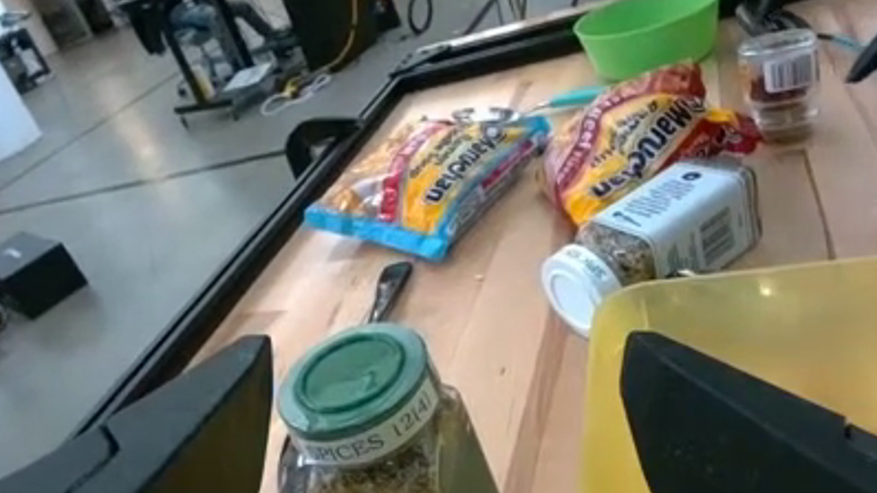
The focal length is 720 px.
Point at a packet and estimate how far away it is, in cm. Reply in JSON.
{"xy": [648, 124], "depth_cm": 38.2}
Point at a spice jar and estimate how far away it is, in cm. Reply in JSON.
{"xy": [681, 223], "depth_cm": 32.1}
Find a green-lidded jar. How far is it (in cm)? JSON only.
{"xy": [404, 491], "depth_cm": 19.9}
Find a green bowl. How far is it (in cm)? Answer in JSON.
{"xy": [648, 31], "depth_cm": 55.4}
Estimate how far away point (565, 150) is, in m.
0.420
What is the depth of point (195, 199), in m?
3.612
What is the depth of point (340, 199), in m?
0.524
